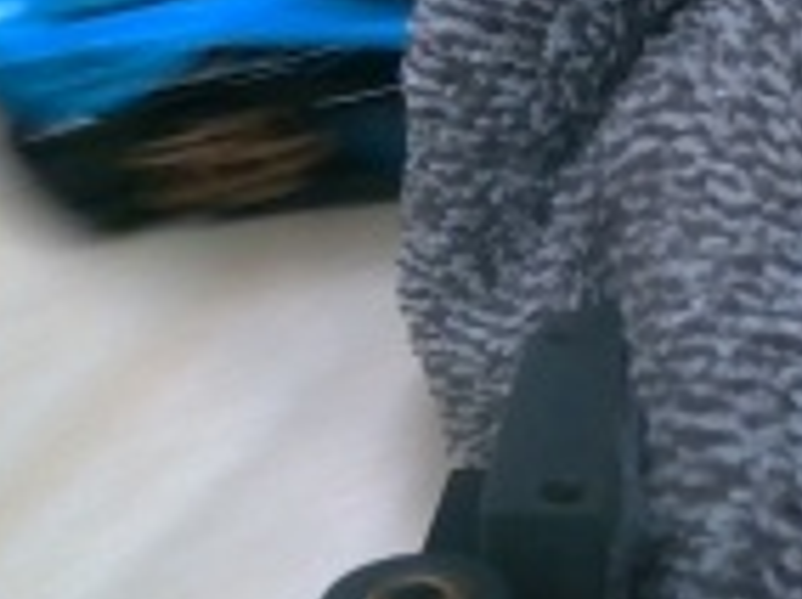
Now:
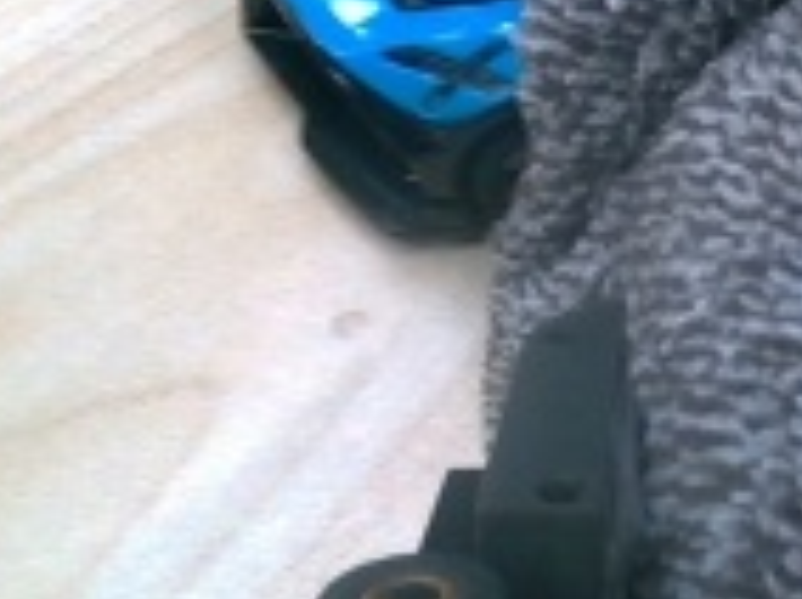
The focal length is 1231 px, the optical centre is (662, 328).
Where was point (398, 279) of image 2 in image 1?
[76, 278]
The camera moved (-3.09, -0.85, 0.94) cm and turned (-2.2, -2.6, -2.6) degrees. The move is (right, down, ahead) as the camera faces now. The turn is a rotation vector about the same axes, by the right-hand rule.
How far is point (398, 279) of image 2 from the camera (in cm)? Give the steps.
Same point in image 1: (76, 278)
Lens distortion: small
With the camera's turn undone = (76, 278) rotated by (2.2, 2.6, 2.6) degrees = (146, 207)
Parallax in x = 146 - 398 = -252 px
Pixels from centre = 146 - 662 = -516 px
Depth = (focal length * move right - pixels from centre * move ahead) / parallax = (1231 * (-3.09) - (-516) * 0.94) / (-252) = (-3803.79 - (-485.04)) / (-252) = -3318.75 / (-252) = 13.2 cm
